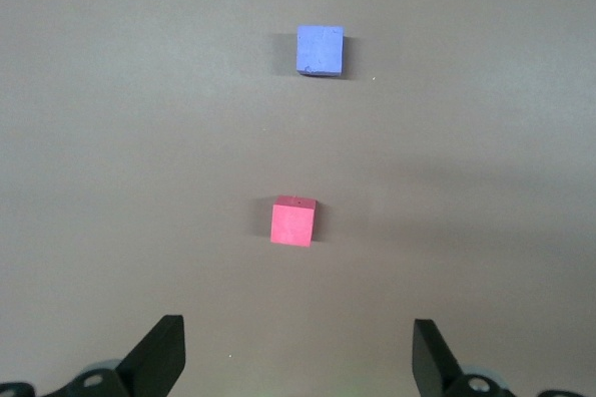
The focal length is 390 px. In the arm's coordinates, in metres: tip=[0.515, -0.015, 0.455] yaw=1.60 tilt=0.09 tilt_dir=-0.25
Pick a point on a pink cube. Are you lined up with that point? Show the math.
Pink cube: at (292, 215)
Spot straight below the gripper: (324, 183)
Error right in the image ≈ -0.045 m
Error up in the image ≈ -0.039 m
Image right, in the arm's axes = (cos(yaw), sin(yaw)) = (cos(1.60), sin(1.60)) = (-0.029, 1.000)
Image up, in the arm's axes = (-sin(yaw), cos(yaw)) = (-1.000, -0.029)
Move = error right × image right + error up × image up = -0.045 × (-0.029, 1.000) + (-0.039) × (-1.000, -0.029) = (0.040, -0.044) m
Target = tip + move = (0.515, -0.015) + (0.040, -0.044) = (0.555, -0.059) m
Distance to move = √(0.040² + (-0.044)²) = 0.059 m
Lined up (within 0.02 m)? 0.059 ≥ 0.02, so no
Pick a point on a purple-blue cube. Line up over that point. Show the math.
Purple-blue cube: at (319, 54)
Spot straight below the gripper: (324, 183)
Error right in the image ≈ -0.003 m
Error up in the image ≈ 0.184 m
Image right, in the arm's axes = (cos(yaw), sin(yaw)) = (cos(1.60), sin(1.60)) = (-0.029, 1.000)
Image up, in the arm's axes = (-sin(yaw), cos(yaw)) = (-1.000, -0.029)
Move = error right × image right + error up × image up = -0.003 × (-0.029, 1.000) + 0.184 × (-1.000, -0.029) = (-0.184, -0.008) m
Target = tip + move = (0.515, -0.015) + (-0.184, -0.008) = (0.331, -0.023) m
Distance to move = √((-0.184)² + (-0.008)²) = 0.184 m
Lined up before the move (within 0.02 m)? 0.184 ≥ 0.02, so no
